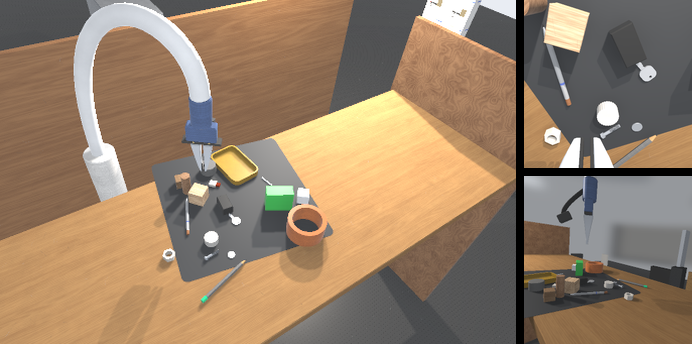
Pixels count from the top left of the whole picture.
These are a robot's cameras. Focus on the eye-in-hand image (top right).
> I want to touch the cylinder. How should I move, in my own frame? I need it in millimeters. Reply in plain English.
I'd say 56 millimeters to the left, 64 millimeters up and 96 millimeters forward.
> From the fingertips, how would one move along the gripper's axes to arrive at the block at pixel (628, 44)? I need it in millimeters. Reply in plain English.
It needs 48 millimeters to the right, 23 millimeters up and 131 millimeters forward.
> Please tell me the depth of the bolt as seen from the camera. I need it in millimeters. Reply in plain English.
Its depth is about 287 millimeters.
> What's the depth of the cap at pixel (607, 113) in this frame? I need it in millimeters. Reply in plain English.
It's about 254 millimeters away.
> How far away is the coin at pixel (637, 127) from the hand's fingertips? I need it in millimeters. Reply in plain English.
215 millimeters.
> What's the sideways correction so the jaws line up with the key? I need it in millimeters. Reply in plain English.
Probably 83 millimeters to the right.
